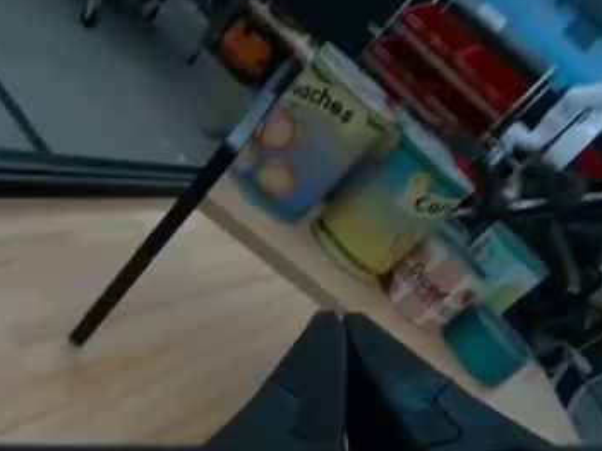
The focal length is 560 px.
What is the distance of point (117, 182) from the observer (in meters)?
0.546

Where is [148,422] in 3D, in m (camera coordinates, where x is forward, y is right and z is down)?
(0.367, -0.103, 0.133)

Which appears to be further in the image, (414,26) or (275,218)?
(414,26)

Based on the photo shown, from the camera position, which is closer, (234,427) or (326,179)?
(234,427)

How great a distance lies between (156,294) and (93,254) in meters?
0.063

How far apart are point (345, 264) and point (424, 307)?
0.070m

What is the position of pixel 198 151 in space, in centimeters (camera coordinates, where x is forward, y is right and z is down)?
(341.0, -63.1, -44.7)

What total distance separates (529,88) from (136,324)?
4.049 meters

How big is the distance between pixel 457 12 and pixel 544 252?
3.944 meters

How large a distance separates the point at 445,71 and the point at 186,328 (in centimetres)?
389.1

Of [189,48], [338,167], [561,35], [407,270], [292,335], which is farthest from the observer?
[189,48]

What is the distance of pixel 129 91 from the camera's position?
11.022ft

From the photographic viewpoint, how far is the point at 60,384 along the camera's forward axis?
0.342 meters

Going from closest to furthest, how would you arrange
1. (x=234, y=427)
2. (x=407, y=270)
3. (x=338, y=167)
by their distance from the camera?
(x=234, y=427), (x=338, y=167), (x=407, y=270)

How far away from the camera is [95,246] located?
1.551 feet

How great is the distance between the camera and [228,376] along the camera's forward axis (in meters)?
0.463

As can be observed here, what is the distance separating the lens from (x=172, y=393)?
403mm

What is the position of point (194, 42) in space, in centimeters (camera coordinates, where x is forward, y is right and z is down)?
(487.9, -92.9, -159.3)

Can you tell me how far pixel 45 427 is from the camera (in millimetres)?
313

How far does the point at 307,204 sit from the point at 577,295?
43.0cm

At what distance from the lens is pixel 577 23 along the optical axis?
3.899m

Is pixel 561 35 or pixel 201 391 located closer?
pixel 201 391

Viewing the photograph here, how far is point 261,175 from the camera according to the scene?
36.9cm
